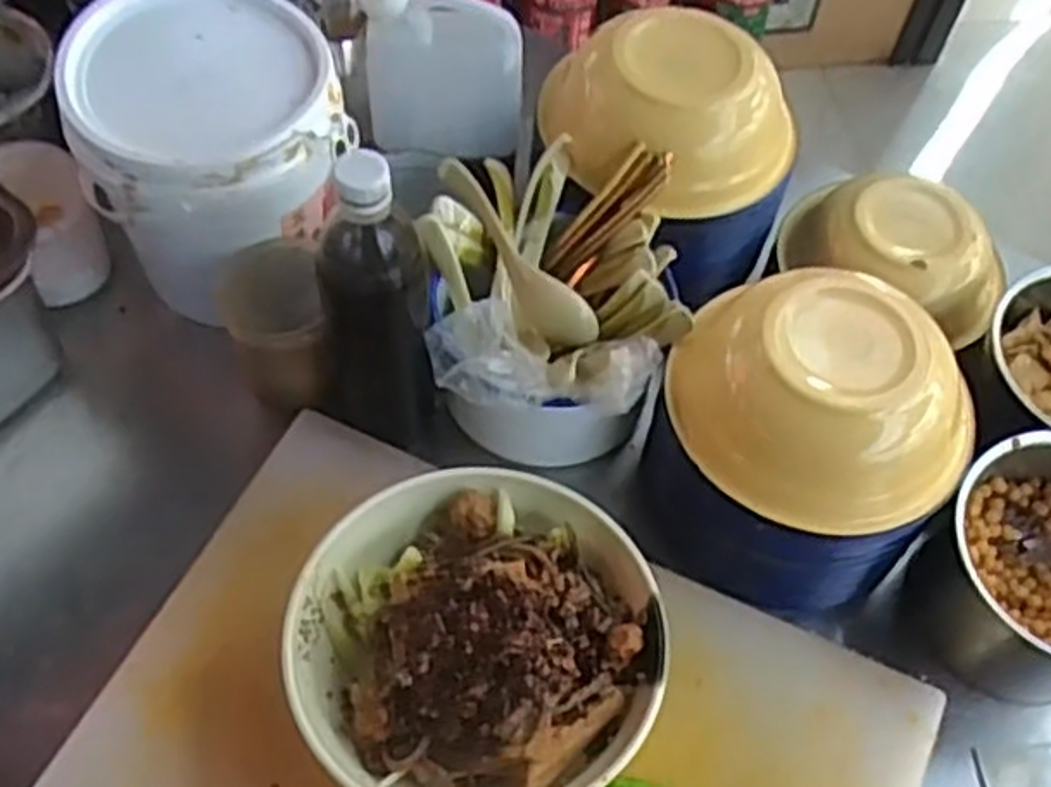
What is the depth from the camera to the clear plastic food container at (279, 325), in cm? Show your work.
Opposite edges: (259, 242), (291, 413)
True size parallel to the image plane ≈ 12.2 cm
Size in the image = √((291 - 259)² + (413 - 242)²) = 174 px
Focal length ≈ 1030 px
Distance from the camera = focal length · true size / size in the image = 1030 · 12.2 / 174 = 72.2 cm
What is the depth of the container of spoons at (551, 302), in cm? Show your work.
Opposite edges: (553, 140), (551, 468)
True size parallel to the image plane ≈ 23.0 cm
Size in the image = √((553 - 551)² + (468 - 140)²) = 328 px
Distance from the camera = focal length · true size / size in the image = 1030 · 23.0 / 328 = 72.2 cm
